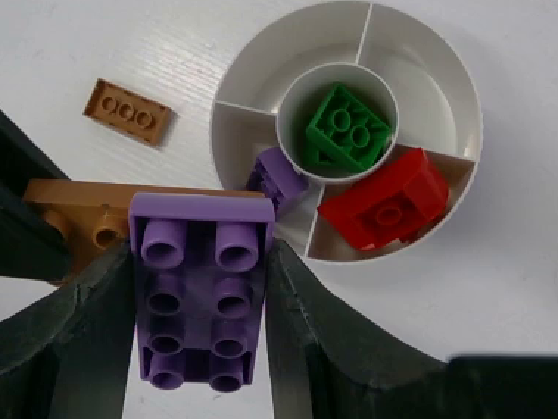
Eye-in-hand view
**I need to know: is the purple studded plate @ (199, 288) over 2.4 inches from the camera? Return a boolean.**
true

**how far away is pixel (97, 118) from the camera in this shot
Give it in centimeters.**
Depth: 43.5 centimeters.

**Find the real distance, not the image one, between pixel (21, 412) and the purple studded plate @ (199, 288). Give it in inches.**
3.0 inches

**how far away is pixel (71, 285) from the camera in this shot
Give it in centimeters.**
I'd estimate 10.7 centimeters.

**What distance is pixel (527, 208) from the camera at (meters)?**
I'd say 0.395 meters.

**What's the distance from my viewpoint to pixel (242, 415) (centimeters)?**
Looks like 41.8 centimeters.

